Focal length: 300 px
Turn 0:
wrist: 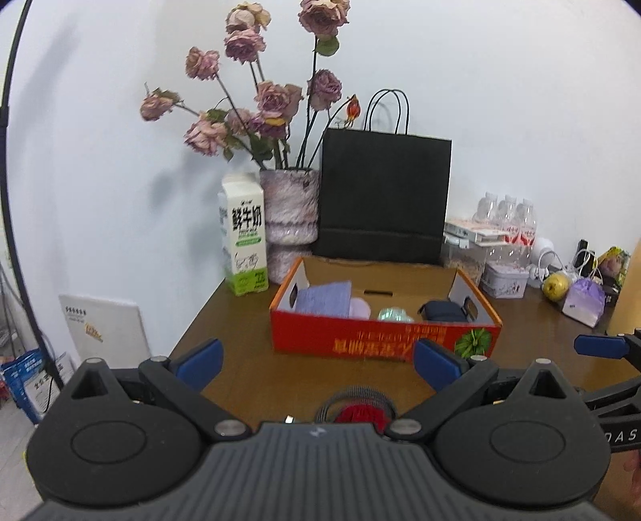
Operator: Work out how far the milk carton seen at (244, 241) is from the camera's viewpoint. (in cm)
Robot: 54.0
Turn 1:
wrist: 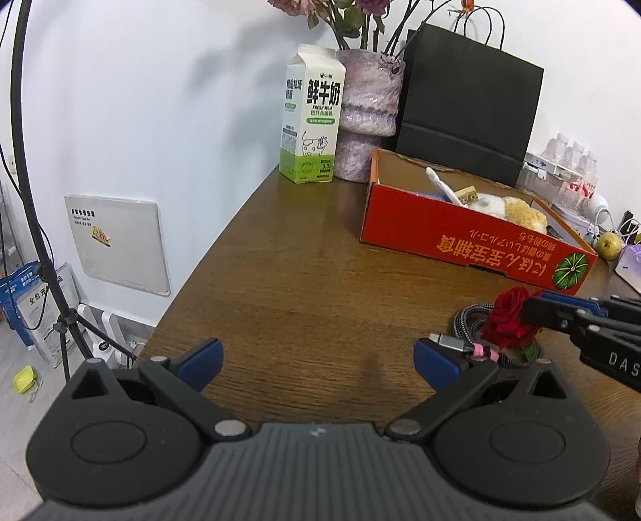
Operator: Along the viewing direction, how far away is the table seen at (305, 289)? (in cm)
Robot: 25.1
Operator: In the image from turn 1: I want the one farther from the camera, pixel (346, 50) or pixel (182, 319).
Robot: pixel (346, 50)
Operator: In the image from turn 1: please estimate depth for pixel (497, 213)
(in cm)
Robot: 35.0
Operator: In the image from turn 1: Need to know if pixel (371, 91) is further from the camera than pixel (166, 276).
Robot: No
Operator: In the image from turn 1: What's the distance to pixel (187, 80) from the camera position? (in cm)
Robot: 52.4
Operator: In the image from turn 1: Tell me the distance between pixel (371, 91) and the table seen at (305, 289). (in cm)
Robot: 35.4
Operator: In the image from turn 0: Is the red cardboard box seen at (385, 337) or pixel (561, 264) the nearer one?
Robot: red cardboard box seen at (385, 337)
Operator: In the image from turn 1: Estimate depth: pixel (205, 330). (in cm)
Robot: 19.7
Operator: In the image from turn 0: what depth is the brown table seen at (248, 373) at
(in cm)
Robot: 36.4
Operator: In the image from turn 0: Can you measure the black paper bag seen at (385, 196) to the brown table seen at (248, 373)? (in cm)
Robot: 39.6
